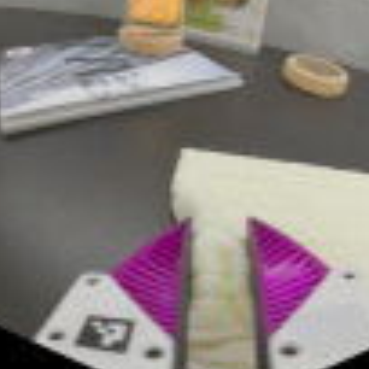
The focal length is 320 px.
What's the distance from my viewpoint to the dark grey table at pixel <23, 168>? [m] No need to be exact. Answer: 0.24
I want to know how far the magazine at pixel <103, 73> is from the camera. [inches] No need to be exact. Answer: 15
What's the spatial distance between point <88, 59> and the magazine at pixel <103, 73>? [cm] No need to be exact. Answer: 6
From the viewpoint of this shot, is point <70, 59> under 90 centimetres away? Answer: Yes.
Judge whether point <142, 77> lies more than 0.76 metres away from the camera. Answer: No.
